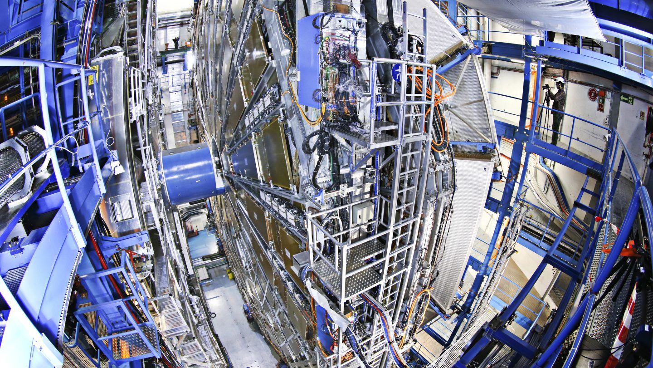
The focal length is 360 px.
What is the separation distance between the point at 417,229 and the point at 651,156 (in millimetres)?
4785

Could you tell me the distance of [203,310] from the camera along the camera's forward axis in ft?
24.8

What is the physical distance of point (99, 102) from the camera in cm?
523

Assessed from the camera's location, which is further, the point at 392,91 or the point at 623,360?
the point at 392,91

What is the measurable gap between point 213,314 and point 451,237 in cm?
636

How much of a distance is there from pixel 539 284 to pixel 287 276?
8.55 m

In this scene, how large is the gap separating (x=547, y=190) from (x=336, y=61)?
955cm

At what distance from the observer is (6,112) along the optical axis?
191 inches

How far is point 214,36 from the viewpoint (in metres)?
7.62

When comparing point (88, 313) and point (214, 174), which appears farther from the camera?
point (214, 174)

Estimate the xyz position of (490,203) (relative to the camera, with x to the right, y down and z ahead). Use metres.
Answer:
(4.05, 0.49, 8.86)

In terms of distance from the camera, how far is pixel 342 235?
15.3 feet

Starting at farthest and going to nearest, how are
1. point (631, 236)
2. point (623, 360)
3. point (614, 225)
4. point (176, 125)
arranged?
point (176, 125), point (614, 225), point (631, 236), point (623, 360)

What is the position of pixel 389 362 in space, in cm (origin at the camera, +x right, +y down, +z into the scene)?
(104, 295, 594)

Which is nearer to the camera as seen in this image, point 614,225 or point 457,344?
point 614,225

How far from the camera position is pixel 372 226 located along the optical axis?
5066 mm

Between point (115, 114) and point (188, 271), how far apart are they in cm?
383

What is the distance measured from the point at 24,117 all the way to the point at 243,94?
301 centimetres

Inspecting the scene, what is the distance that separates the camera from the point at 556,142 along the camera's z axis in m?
10.7

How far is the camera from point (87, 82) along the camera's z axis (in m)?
5.21

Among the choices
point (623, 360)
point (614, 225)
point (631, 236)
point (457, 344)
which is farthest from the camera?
point (457, 344)

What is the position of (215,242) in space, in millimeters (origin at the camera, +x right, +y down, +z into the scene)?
(-3882, 2024, 12516)

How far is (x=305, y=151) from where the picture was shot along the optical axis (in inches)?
181
